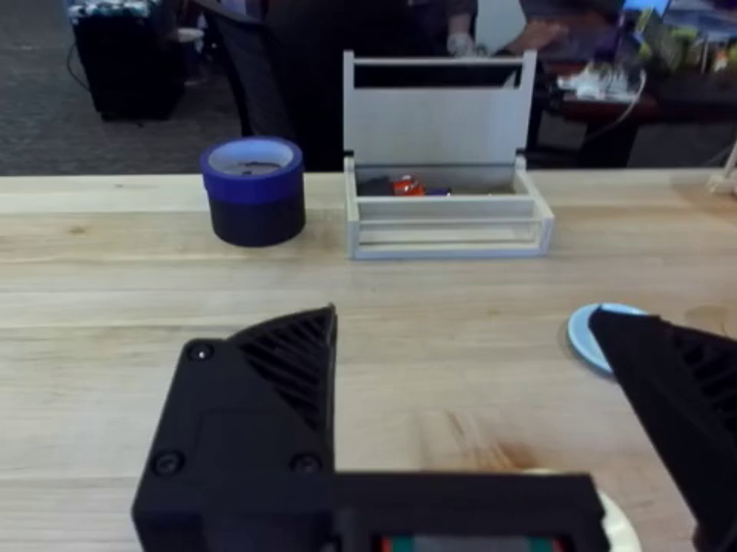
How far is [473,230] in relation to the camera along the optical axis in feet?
1.791

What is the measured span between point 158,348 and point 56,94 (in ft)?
12.012

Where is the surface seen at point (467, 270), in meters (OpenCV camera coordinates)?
(0.089, -0.005, 0.509)

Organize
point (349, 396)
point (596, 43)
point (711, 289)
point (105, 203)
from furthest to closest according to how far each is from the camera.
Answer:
point (596, 43) → point (105, 203) → point (711, 289) → point (349, 396)

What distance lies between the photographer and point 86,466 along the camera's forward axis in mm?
331

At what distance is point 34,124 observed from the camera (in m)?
2.992

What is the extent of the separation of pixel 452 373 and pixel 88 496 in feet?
0.810

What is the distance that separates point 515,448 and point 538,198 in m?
0.261

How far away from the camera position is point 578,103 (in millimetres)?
1205

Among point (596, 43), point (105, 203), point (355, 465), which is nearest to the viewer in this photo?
point (355, 465)

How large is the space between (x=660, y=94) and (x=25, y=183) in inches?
46.69

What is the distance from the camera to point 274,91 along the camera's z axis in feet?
3.501

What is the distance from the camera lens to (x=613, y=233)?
1.848ft

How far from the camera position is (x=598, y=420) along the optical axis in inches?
14.76

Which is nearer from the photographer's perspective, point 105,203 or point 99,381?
point 99,381

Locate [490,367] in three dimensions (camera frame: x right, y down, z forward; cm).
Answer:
(8.8, 6.6, 41.1)

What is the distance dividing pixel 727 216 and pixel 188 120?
2.958 meters

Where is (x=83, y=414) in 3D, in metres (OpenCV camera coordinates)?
(-0.190, 0.093, 0.362)

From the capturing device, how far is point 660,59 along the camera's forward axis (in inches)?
52.28

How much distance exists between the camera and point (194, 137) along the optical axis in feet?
9.481

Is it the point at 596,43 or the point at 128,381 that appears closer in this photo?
the point at 128,381

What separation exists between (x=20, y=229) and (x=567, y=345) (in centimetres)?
52.2
